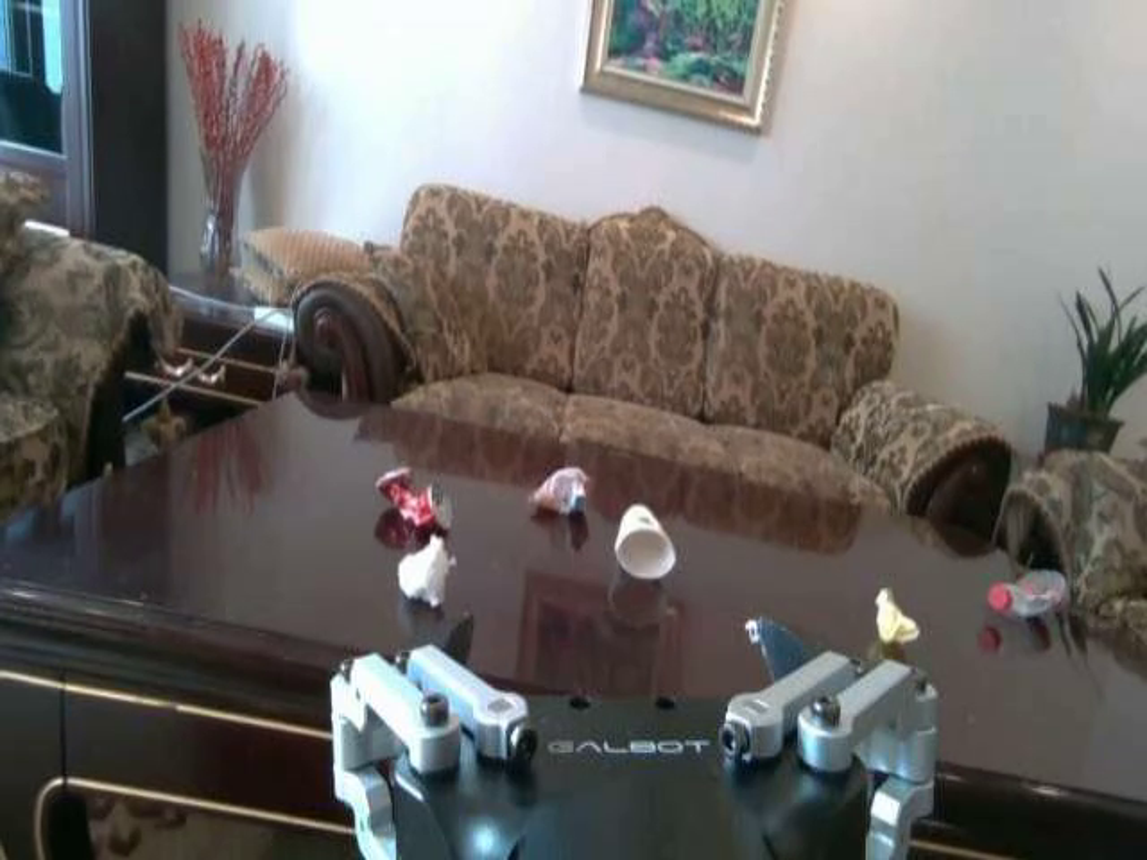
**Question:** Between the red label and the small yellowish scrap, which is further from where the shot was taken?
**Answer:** The red label

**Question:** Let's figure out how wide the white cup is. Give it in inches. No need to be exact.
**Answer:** 3 in

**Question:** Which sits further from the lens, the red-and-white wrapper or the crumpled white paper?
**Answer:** The red-and-white wrapper

